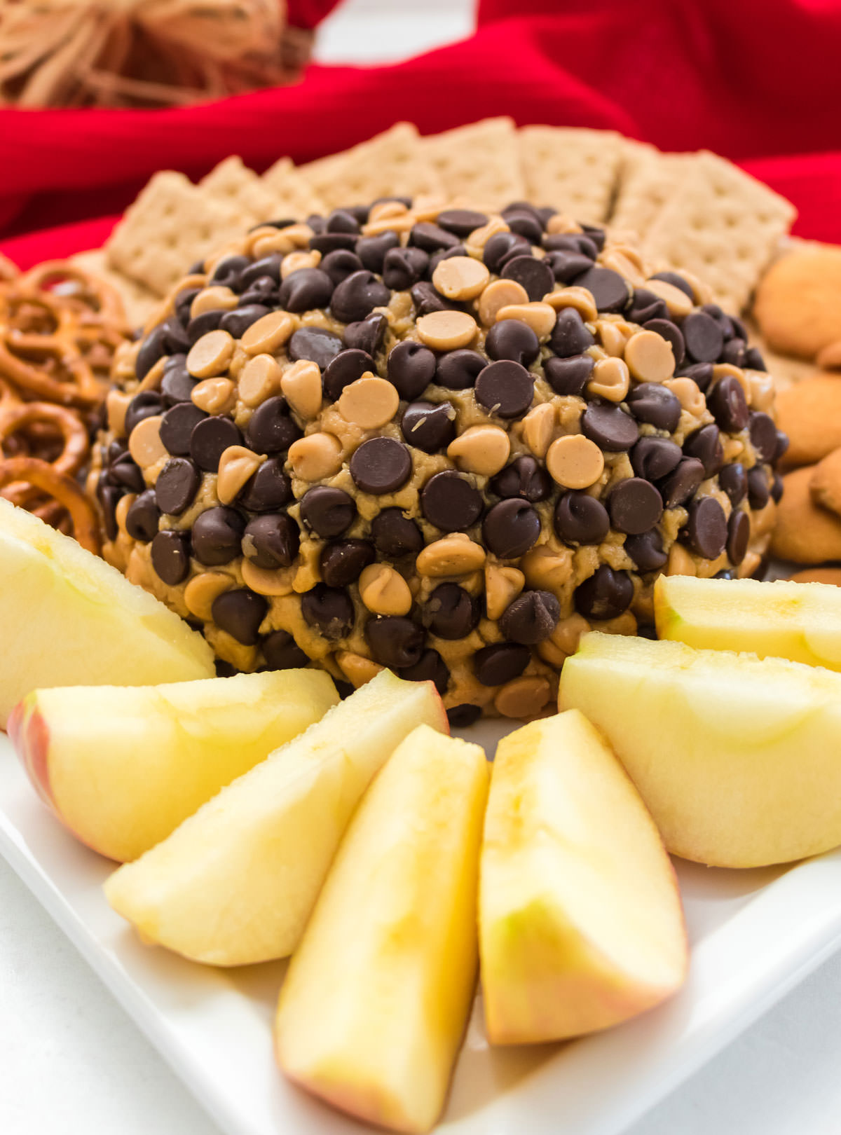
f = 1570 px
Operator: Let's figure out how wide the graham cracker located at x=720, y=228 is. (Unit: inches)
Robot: 1.7 in.
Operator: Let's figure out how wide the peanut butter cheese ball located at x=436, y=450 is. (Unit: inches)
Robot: 4.9 in.
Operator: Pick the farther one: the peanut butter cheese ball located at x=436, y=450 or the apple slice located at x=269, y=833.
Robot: The peanut butter cheese ball.
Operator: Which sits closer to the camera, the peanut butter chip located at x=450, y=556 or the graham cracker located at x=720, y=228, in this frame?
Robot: The peanut butter chip.
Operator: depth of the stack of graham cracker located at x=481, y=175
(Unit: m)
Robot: 0.423 m.
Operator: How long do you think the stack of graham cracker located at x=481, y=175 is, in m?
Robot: 0.190 m.
